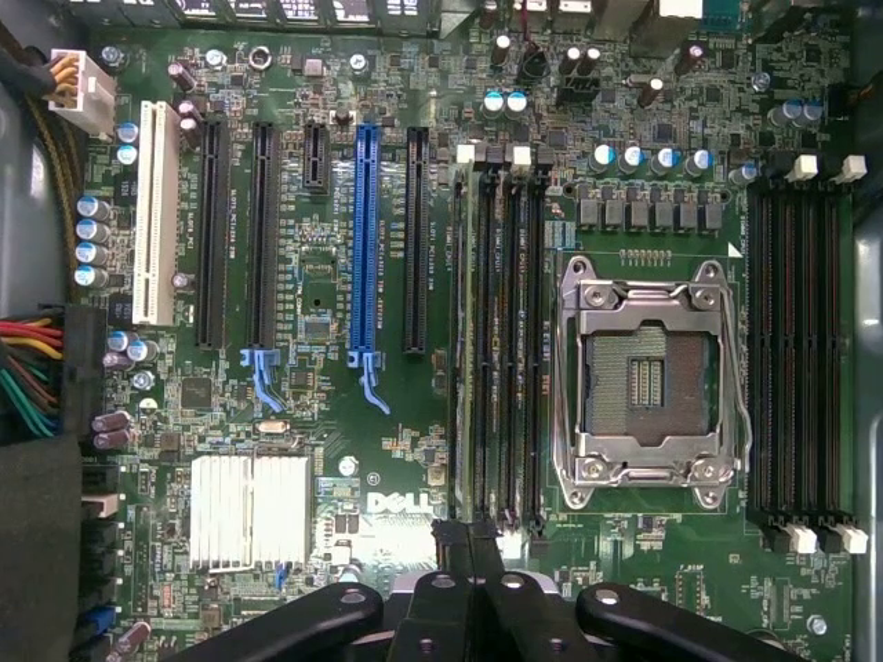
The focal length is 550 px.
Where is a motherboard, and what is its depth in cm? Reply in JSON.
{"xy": [511, 269], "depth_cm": 22.4}
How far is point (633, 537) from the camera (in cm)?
22.3
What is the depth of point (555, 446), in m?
0.222
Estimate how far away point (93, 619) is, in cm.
20.8
